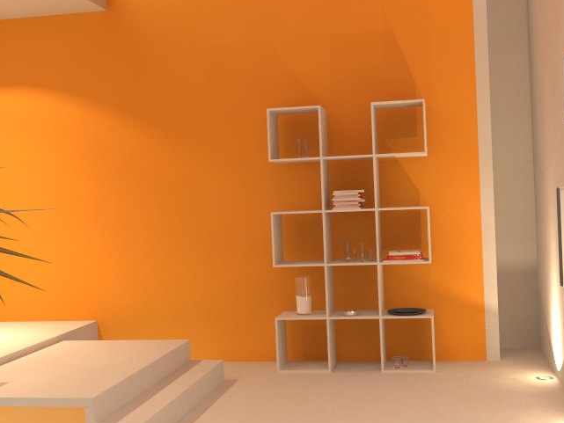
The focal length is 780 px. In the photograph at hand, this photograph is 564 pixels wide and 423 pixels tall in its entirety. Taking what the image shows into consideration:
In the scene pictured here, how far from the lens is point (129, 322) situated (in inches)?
258

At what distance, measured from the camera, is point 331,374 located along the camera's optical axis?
5.79m

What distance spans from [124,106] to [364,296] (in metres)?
2.53

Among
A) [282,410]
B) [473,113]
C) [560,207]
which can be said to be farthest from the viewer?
[473,113]

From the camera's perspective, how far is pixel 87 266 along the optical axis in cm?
662

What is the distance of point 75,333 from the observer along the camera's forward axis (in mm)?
6212

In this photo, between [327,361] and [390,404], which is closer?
[390,404]

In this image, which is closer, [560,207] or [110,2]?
[560,207]

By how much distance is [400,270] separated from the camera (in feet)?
20.1

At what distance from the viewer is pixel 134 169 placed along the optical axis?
6.52 m

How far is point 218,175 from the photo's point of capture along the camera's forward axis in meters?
6.39

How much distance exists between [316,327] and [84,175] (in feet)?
7.62

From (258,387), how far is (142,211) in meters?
1.89

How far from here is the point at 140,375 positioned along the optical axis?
15.8 feet

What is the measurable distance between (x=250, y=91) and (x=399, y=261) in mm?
1850

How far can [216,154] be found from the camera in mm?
6386

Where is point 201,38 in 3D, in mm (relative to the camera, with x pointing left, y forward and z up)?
(655, 6385, 1420)

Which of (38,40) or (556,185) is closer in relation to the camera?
(556,185)

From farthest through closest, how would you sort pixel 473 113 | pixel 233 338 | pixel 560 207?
pixel 233 338 → pixel 473 113 → pixel 560 207

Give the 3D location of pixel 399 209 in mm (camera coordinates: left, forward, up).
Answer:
(-919, 6111, 14)

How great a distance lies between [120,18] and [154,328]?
2604mm

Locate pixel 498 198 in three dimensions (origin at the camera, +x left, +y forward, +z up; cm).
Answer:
(-180, 645, 11)

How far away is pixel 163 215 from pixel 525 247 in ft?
9.87
